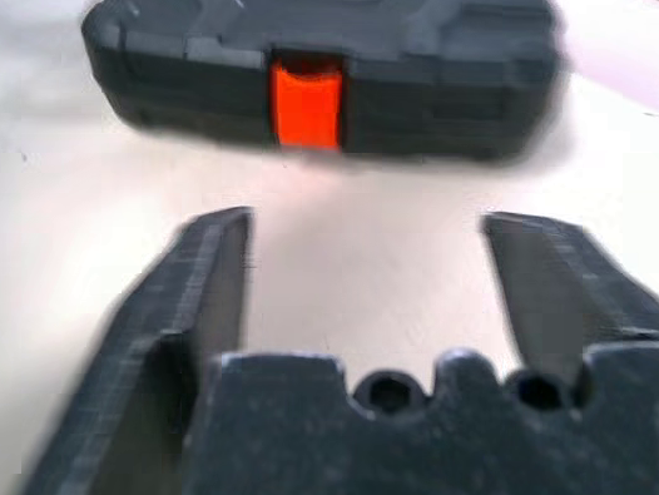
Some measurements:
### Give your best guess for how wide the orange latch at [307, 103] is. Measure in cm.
2.9 cm

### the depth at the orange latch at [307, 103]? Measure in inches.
8.0 in

